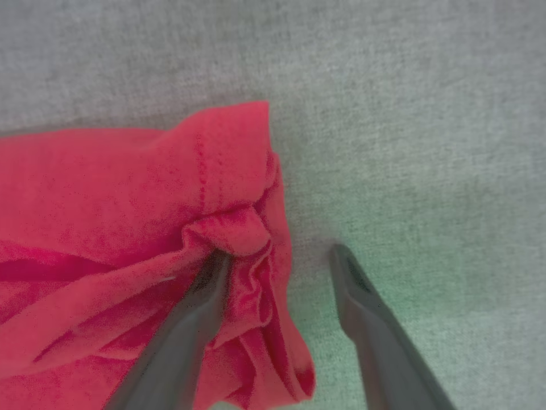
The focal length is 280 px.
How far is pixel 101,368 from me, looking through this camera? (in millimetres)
99 mm
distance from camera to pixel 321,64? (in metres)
0.085 m
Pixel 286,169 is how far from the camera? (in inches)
3.5 in
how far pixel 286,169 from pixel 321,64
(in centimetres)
3.4 cm
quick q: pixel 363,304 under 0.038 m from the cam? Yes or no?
No
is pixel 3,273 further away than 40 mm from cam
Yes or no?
Yes
